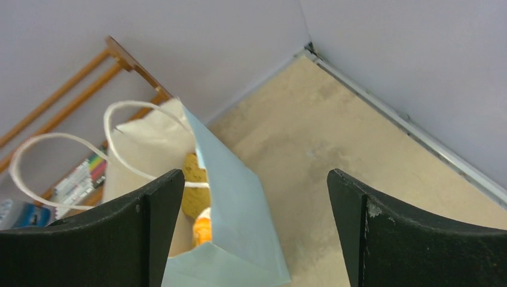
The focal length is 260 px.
[request] Check whether the bag at [238, 260] lies right of the TCP.
(1) Yes
(2) No
[reply] (2)
